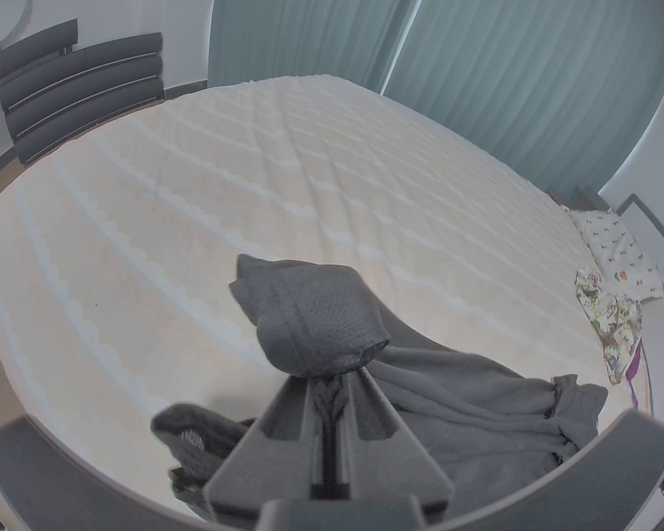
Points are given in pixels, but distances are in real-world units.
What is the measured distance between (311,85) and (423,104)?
2.943 feet

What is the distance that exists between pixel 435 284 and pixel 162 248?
0.985ft

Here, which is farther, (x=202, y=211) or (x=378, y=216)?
(x=378, y=216)

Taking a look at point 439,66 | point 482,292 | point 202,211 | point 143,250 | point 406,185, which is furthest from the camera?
point 439,66

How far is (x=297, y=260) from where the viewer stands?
0.214 meters

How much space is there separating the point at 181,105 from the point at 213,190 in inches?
12.22

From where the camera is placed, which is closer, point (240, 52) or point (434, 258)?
point (434, 258)

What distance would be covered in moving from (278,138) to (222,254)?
0.259 meters

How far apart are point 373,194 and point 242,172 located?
0.634 ft

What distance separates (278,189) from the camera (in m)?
0.263

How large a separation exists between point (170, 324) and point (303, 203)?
0.192m

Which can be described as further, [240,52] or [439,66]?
[240,52]

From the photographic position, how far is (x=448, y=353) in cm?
18.4

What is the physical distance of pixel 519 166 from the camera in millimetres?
1131

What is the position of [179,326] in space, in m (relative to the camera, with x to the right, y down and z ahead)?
(-0.119, 0.050, 0.148)

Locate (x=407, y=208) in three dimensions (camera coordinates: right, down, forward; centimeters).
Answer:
(12.0, -8.8, 32.7)

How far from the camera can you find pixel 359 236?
10.15 inches

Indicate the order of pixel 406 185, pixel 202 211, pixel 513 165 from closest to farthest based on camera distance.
pixel 202 211
pixel 406 185
pixel 513 165

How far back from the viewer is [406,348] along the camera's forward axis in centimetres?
18.3

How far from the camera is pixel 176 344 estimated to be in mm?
140

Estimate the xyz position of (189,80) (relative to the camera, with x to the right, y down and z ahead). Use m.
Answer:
(-1.226, -1.559, 1.250)

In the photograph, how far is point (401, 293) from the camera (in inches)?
9.02

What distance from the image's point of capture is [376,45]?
3.067 ft
